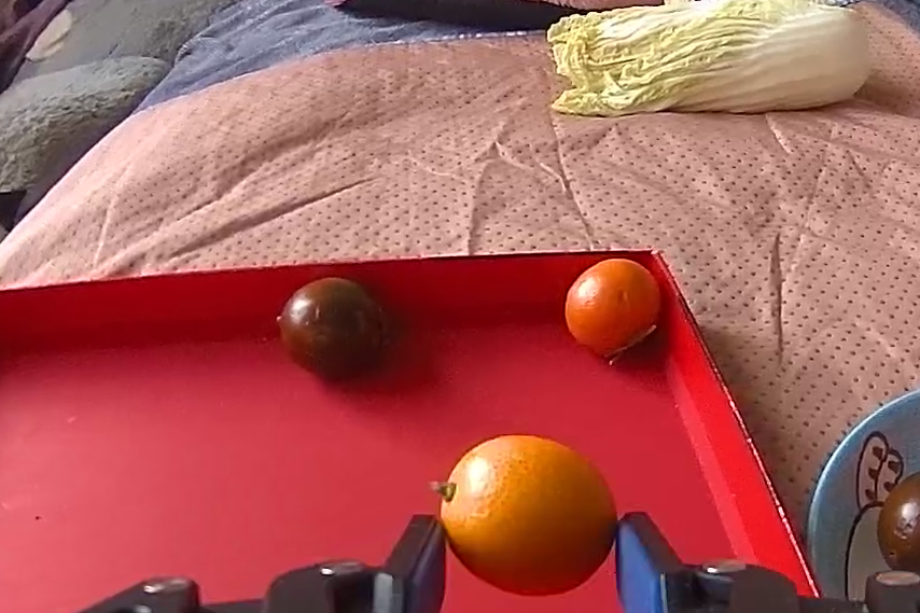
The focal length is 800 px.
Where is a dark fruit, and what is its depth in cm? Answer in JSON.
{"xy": [335, 326], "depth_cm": 29.5}
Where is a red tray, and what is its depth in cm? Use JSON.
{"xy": [82, 495], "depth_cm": 25.5}
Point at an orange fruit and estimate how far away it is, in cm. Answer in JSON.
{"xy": [529, 511], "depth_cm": 14.4}
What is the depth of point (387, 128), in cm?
47.9
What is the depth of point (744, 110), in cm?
48.8
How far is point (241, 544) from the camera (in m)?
0.245
